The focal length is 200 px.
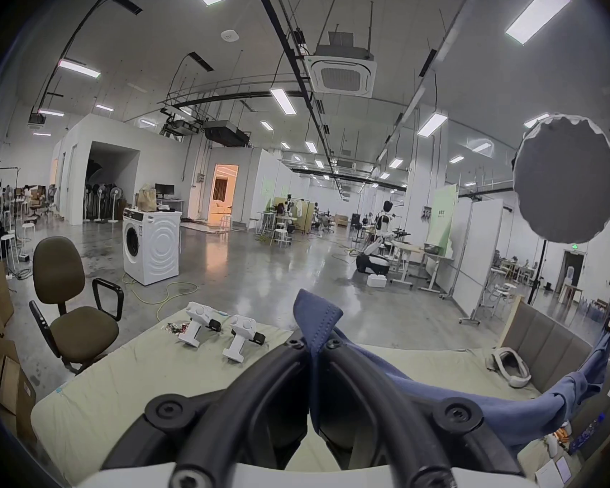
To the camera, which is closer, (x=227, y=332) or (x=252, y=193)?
(x=227, y=332)

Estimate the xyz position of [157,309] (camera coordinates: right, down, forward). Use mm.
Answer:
(-1418, 618, 1562)

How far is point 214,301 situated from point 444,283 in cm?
398.2

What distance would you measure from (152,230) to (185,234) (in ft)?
11.270

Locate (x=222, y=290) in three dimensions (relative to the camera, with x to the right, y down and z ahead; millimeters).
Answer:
(-1028, 574, 2362)

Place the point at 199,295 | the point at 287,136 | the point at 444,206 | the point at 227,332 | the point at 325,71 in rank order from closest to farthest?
the point at 227,332 → the point at 199,295 → the point at 325,71 → the point at 444,206 → the point at 287,136

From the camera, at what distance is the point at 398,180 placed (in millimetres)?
7035

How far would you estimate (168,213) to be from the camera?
2051mm

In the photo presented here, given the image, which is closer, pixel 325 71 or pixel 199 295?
pixel 199 295

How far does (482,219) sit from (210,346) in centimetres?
359.2

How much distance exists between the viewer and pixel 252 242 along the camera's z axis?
5.346 meters

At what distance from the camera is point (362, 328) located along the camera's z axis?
1993 millimetres

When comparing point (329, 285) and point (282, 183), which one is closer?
point (329, 285)

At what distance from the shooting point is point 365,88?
260.4cm

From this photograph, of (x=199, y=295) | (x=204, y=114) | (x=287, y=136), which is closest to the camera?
(x=199, y=295)

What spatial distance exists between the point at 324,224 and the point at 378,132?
418.1cm

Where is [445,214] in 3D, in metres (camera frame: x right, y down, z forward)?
(2.781, -0.592, 3.390)

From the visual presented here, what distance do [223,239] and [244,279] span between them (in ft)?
8.808

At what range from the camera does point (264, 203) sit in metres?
7.452

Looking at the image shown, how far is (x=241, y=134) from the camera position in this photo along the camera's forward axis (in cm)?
634.5

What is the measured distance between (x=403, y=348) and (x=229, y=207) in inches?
279.88

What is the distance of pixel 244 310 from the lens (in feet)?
6.710

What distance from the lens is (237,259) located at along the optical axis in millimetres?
3756
